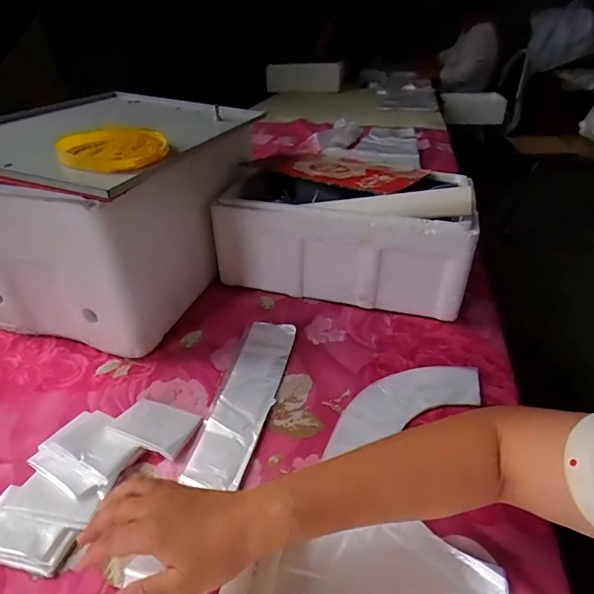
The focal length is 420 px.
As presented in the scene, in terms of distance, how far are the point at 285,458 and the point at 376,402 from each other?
13.0 centimetres

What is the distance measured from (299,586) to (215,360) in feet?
0.97

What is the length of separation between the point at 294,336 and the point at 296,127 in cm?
123.1

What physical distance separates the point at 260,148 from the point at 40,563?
1315 mm

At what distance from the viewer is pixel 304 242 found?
0.62 meters

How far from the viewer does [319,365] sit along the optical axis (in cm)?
56.8

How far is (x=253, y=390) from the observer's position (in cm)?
52.7

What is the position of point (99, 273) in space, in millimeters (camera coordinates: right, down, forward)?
(-237, -28, 500)

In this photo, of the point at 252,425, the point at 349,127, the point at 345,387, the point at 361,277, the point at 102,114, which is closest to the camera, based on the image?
the point at 252,425

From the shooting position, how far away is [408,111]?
1956 millimetres

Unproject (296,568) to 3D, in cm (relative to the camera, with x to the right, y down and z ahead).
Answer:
(0.0, 23.5, 36.2)

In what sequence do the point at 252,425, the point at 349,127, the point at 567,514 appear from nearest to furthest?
the point at 567,514 → the point at 252,425 → the point at 349,127

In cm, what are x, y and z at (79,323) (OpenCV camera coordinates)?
(-29.2, 3.5, 56.2)

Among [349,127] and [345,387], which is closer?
[345,387]

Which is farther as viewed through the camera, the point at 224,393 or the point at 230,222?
the point at 230,222

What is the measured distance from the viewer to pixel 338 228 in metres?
0.59

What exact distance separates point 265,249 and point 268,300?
0.278ft

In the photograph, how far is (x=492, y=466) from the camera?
31.1cm

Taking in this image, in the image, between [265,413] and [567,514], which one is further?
[265,413]

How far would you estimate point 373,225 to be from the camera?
580mm

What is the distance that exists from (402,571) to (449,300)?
14.58 inches

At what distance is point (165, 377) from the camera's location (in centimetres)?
55.3

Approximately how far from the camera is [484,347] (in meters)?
0.60
